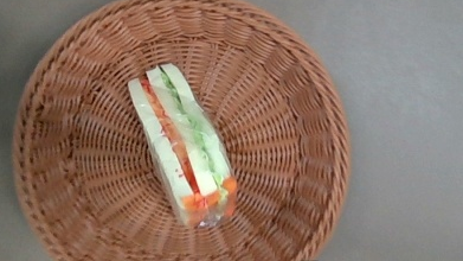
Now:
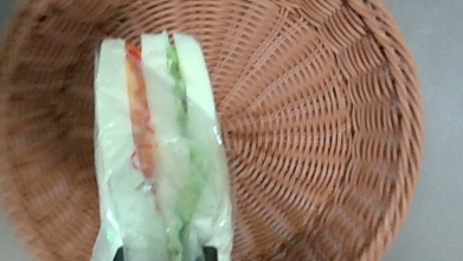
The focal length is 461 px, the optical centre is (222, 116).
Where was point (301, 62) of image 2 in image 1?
[239, 78]
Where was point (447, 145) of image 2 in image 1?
[369, 104]
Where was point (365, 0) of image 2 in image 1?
[266, 22]
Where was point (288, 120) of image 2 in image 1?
[244, 123]
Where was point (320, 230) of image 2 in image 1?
[296, 198]
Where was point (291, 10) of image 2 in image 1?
[219, 42]
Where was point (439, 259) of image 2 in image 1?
[395, 191]
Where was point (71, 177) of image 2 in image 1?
[96, 220]
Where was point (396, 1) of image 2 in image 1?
[294, 12]
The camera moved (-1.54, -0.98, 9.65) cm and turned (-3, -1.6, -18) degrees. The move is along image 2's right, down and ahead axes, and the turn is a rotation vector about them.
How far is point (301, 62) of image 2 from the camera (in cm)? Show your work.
Match in image 1: (239, 78)
Lens distortion: small
Without the rotation = (239, 78) rotated by (3, 1.6, 18) degrees = (267, 63)
Parallax in x = 267 - 301 = -34 px
Pixels from centre = 267 - 222 = 45 px
Depth = (focal length * move right - pixels from centre * move ahead) / parallax = (461 * (-1.54) - 45 * 9.65) / (-34) = (-709.94 - 434.25) / (-34) = -1144.19 / (-34) = 33.7 cm
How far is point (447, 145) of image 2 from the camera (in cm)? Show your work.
Match in image 1: (369, 104)
Lens distortion: small
Without the rotation = (369, 104) rotated by (3, 1.6, 18) degrees = (383, 129)
Parallax in x = 383 - 447 = -64 px
Pixels from centre = 383 - 222 = 161 px
Depth = (focal length * move right - pixels from centre * move ahead) / parallax = (461 * (-1.54) - 161 * 9.65) / (-64) = (-709.94 - 1553.65) / (-64) = -2263.59 / (-64) = 35.4 cm
